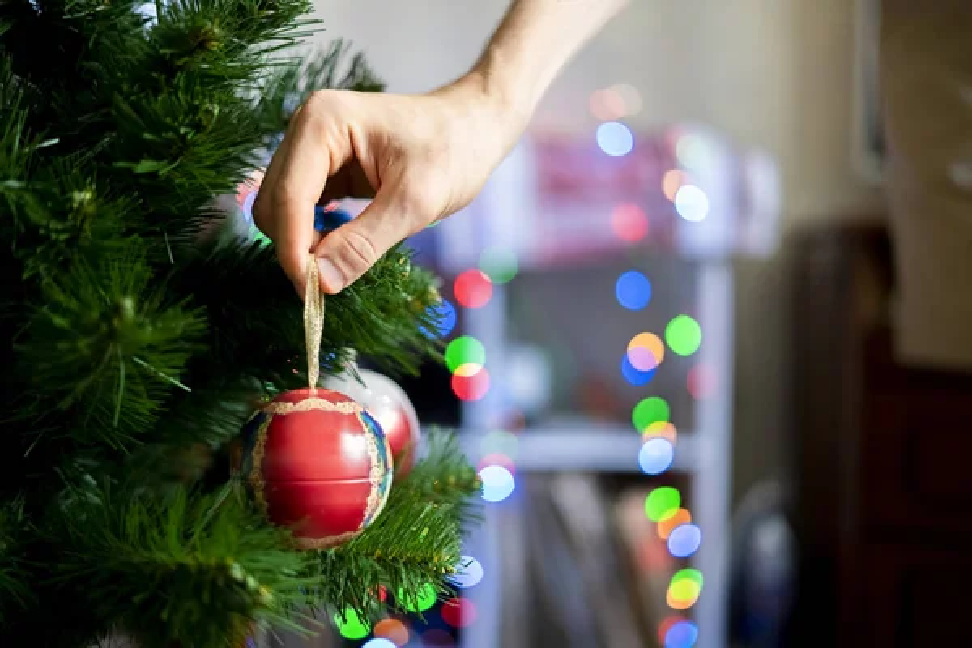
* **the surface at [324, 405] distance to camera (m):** 0.638
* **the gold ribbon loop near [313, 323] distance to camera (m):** 0.655
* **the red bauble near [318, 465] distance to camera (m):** 0.619
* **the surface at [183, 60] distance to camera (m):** 0.612
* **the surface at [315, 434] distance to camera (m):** 0.625
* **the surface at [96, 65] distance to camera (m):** 0.661
